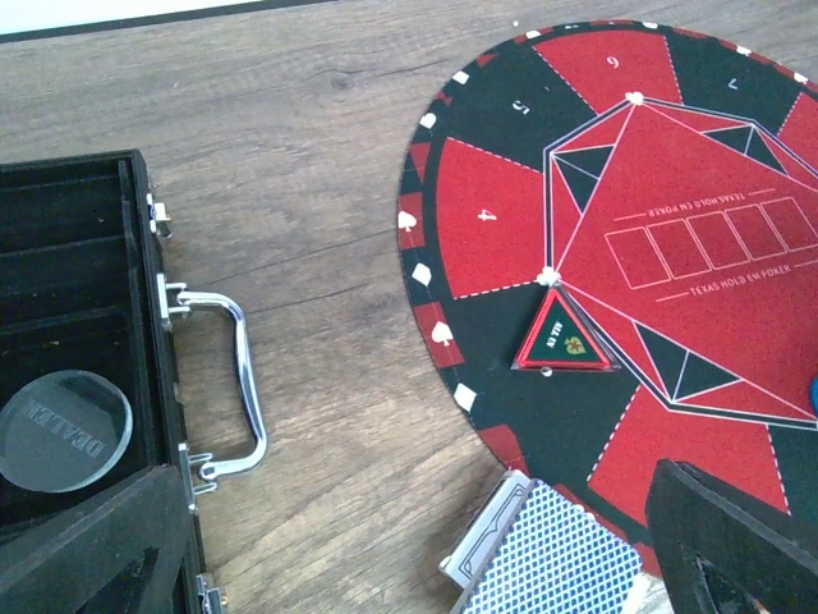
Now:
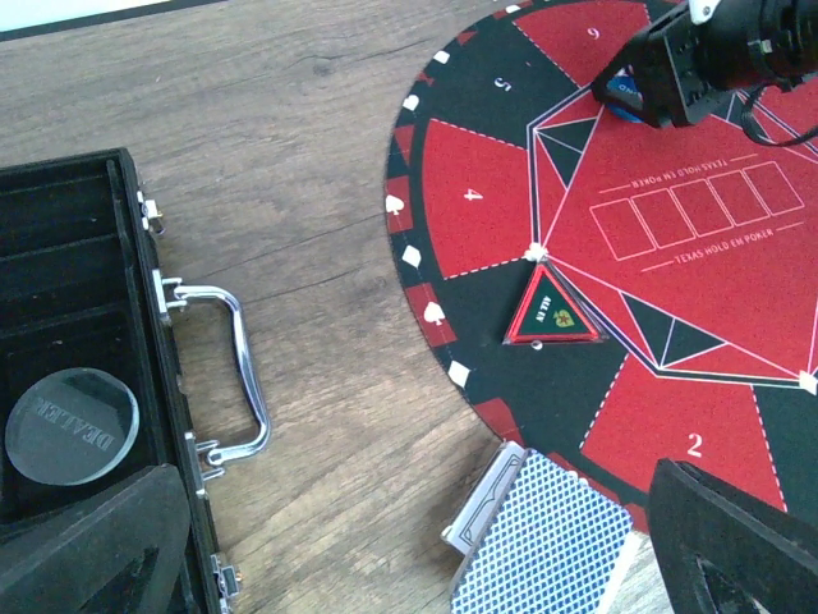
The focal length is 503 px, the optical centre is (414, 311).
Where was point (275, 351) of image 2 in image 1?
[277, 363]
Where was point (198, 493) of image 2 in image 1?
[189, 507]
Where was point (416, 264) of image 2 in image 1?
[425, 282]
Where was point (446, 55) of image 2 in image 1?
[465, 76]
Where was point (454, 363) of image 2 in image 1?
[460, 386]
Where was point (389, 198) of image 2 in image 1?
[401, 214]
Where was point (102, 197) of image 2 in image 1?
[111, 198]
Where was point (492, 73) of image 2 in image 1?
[511, 96]
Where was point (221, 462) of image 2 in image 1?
[214, 476]
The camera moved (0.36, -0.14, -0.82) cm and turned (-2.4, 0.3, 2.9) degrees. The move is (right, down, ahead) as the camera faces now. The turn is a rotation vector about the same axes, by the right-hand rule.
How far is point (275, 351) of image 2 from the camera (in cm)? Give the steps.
Same point in image 1: (277, 363)
Lens distortion: small
With the camera's turn undone = (277, 363) rotated by (2.4, -0.3, -2.9) degrees = (277, 349)
Disparity in x = 277 - 275 = 2 px, too small to triangulate
Depth ≈ 30.2 cm
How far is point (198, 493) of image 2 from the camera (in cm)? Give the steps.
Same point in image 1: (189, 507)
Lens distortion: small
With the camera's turn undone = (189, 507) rotated by (2.4, -0.3, -2.9) degrees = (199, 494)
Disparity in x = 199 - 198 = 1 px, too small to triangulate
Depth ≈ 23.9 cm
